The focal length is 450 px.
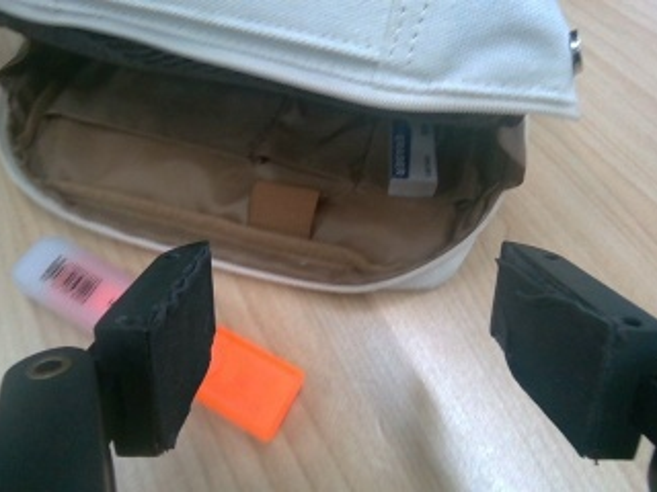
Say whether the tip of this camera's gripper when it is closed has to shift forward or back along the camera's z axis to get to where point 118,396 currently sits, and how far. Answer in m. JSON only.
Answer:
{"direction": "back", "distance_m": 0.046}

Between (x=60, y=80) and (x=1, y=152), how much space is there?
4.9 cm

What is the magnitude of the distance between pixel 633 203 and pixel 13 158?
0.267m

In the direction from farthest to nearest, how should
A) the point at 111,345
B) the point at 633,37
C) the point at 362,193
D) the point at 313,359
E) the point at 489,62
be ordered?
the point at 633,37 > the point at 362,193 > the point at 313,359 > the point at 489,62 > the point at 111,345

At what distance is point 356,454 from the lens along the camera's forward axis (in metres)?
0.145

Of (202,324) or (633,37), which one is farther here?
(633,37)

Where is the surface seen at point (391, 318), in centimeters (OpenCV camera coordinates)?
(2.3, 2.7, 16.5)

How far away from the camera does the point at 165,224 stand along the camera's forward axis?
18.3 cm

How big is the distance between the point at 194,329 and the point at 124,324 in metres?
0.017

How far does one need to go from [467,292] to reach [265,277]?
0.076 meters

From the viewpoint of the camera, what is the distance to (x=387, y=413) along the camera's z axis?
15.0cm

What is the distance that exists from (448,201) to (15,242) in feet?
0.602

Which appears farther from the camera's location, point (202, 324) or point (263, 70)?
point (263, 70)

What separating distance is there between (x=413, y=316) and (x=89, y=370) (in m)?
0.122

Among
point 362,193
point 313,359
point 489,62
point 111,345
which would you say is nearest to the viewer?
point 111,345

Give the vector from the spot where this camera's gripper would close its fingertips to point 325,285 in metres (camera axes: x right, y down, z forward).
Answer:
(-0.007, 0.008, 0.054)

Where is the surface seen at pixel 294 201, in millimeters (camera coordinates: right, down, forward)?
(-13, -17, 172)

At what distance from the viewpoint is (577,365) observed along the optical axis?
7.2cm

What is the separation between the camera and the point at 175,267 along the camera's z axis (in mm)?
83

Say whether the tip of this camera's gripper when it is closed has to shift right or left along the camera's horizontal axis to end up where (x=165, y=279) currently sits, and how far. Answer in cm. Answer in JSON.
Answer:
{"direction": "left", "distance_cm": 3.5}

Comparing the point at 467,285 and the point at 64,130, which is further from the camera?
the point at 64,130

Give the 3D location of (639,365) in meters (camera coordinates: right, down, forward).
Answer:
(0.046, 0.018, 0.066)

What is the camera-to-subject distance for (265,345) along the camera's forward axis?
16.3 centimetres

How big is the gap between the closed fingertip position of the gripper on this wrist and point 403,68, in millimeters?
53

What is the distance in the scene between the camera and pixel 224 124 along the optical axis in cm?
20.2

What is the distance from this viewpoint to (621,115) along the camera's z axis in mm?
204

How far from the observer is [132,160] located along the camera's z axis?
0.199 meters
